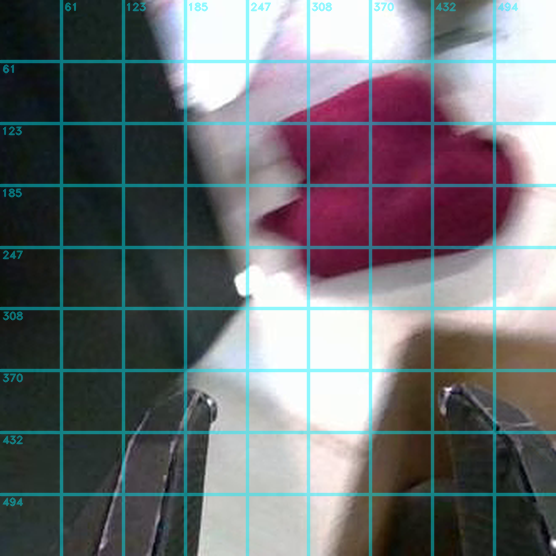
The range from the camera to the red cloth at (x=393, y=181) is 35.1 in.
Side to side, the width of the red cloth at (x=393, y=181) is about 12.1 in.
